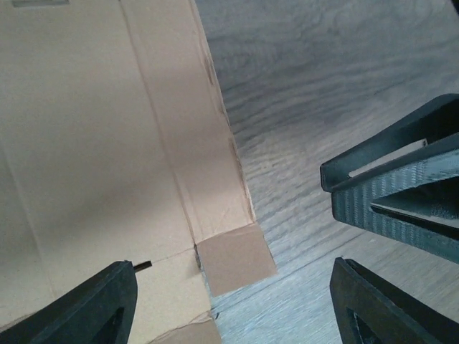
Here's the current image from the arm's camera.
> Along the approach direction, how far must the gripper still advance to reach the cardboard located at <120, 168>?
96 millimeters
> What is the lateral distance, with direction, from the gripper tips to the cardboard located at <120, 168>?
74 millimeters to the left
